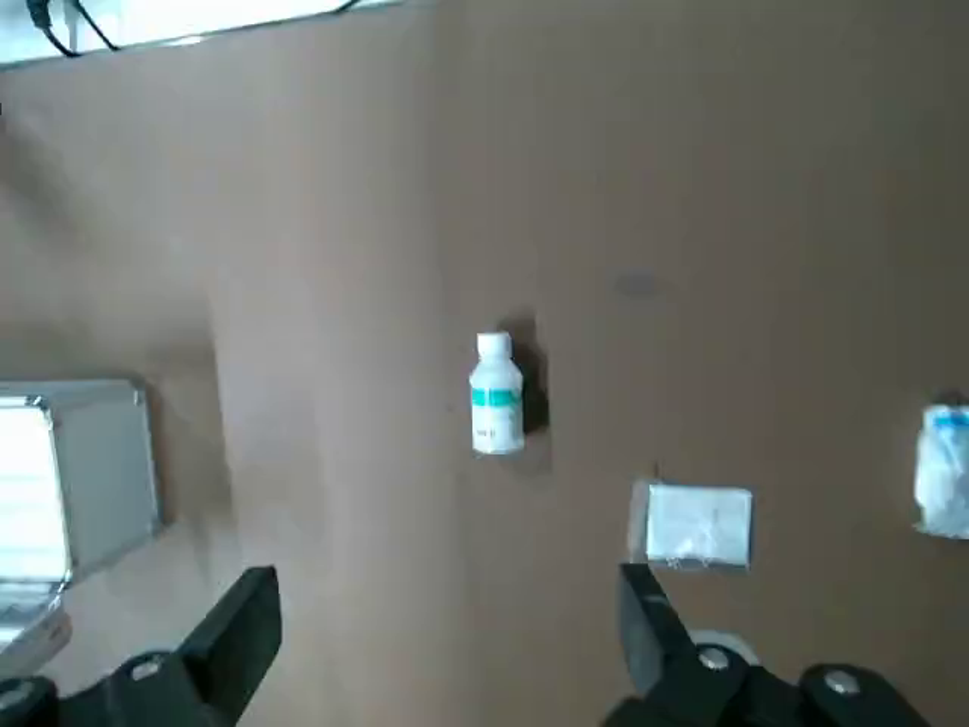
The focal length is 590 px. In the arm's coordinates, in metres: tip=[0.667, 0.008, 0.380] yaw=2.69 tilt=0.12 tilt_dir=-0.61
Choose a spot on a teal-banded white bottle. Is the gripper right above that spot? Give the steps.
Teal-banded white bottle: pixel (495, 402)
Where the gripper would land: (528, 385)
Error right in the picture ≈ -0.025 m
Error up in the picture ≈ -0.008 m
Picture right, in the arm's axes = (cos(yaw), sin(yaw)) = (cos(2.69), sin(2.69)) = (-0.900, 0.436)
Picture up, in the arm's axes = (-sin(yaw), cos(yaw)) = (-0.436, -0.900)
Move = error right × picture right + error up × picture up = -0.025 × (-0.900, 0.436) + (-0.008) × (-0.436, -0.900) = (0.026, -0.004) m
Goal = tip + move = (0.667, 0.008) + (0.026, -0.004) = (0.693, 0.004) m
Length of the move = √(0.026² + (-0.004)²) = 0.026 m
Lined up (within 0.02 m)? 0.026 ≥ 0.02, so no
